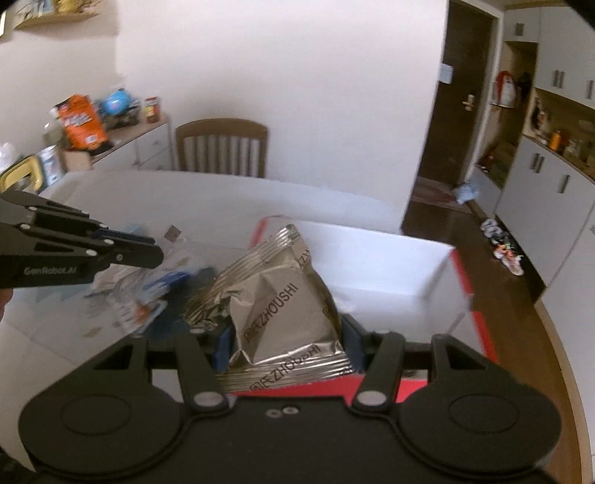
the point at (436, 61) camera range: 0.88 m.
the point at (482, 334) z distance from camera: 0.24 m.
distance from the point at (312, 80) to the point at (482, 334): 1.18 m.
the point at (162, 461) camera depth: 0.03 m.
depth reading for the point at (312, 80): 1.05 m.
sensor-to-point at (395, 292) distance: 0.41 m.
